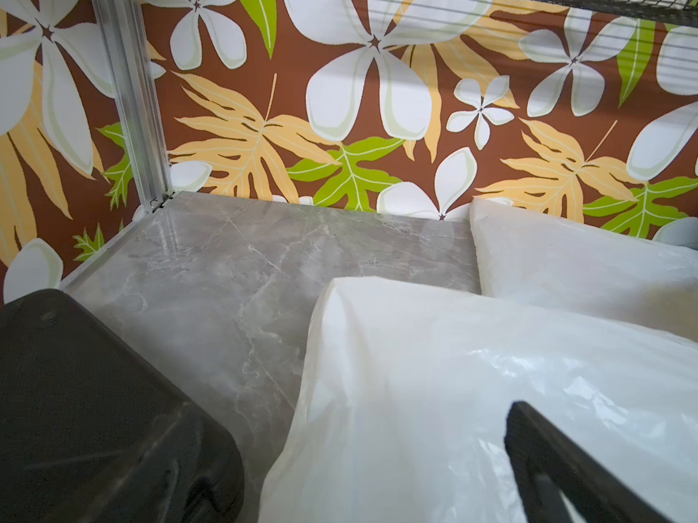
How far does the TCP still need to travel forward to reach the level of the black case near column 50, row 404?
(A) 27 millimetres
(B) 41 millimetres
B
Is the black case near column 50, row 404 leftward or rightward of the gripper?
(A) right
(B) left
B
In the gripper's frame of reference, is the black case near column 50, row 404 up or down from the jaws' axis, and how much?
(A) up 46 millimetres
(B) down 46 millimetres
B
